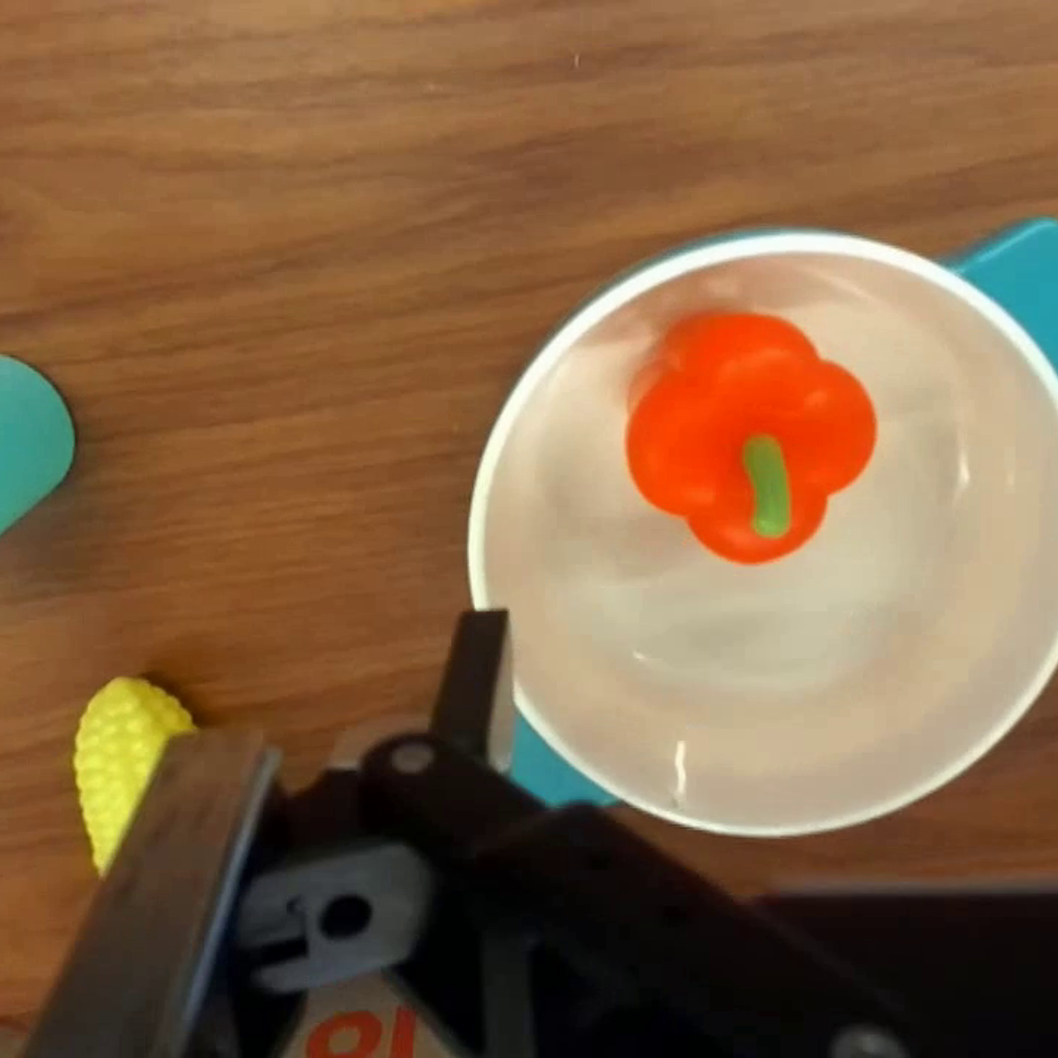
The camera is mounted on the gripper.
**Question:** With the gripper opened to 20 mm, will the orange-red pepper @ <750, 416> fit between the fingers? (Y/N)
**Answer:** N

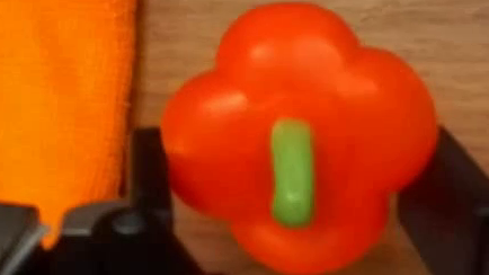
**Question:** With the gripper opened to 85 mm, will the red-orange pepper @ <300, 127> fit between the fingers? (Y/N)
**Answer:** Y

